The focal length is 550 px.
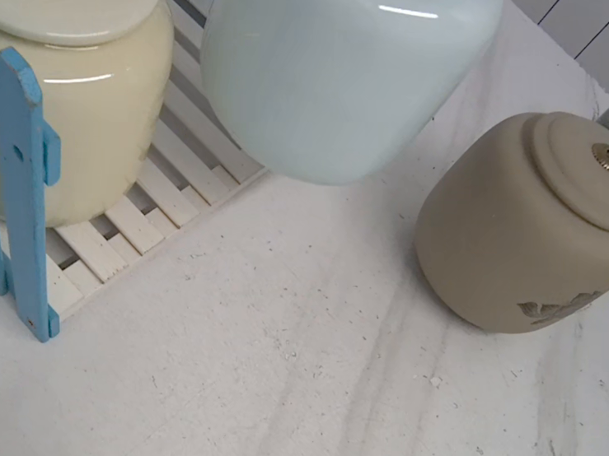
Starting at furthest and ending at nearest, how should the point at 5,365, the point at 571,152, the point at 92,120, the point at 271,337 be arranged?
the point at 571,152 → the point at 271,337 → the point at 5,365 → the point at 92,120

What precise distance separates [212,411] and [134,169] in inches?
5.12

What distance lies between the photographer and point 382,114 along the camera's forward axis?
0.28 m

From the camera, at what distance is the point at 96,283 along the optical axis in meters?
0.29

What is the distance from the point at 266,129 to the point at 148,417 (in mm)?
151

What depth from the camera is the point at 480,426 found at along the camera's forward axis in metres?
0.38

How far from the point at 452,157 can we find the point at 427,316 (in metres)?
0.17

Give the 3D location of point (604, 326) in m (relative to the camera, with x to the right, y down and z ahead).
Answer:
(0.226, 0.078, 0.490)

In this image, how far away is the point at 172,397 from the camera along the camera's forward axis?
0.29m

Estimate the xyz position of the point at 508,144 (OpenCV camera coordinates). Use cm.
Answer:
(11.5, -4.2, 37.8)

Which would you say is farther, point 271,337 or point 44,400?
point 271,337

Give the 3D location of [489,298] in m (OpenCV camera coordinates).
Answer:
(0.113, 0.046, 0.388)

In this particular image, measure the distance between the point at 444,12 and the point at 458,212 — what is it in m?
0.17

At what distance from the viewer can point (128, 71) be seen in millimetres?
233

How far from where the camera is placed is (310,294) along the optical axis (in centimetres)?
37.3

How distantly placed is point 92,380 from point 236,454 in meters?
0.09

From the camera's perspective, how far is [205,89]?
0.31 m

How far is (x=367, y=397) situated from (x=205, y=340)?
0.352ft

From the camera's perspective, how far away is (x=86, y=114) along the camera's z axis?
0.752ft

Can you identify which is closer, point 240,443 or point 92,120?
point 92,120

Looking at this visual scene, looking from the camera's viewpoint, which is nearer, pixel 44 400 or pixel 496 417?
pixel 44 400

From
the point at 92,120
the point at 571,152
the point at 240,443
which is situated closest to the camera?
the point at 92,120

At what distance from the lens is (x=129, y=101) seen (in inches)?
9.47
